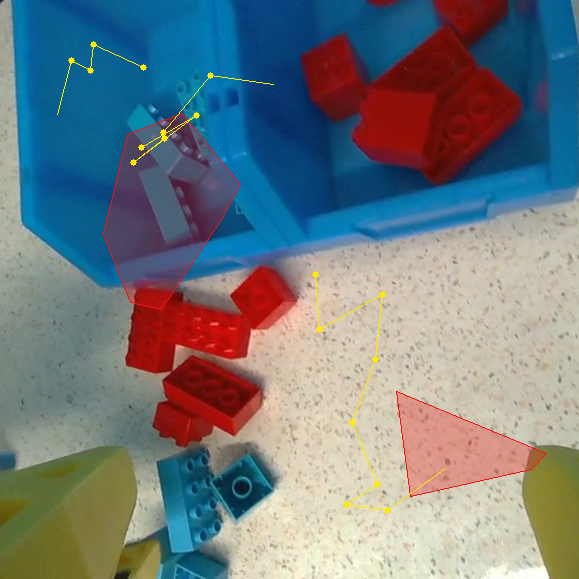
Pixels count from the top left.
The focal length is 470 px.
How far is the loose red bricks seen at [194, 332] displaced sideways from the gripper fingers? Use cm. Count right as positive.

-9.4

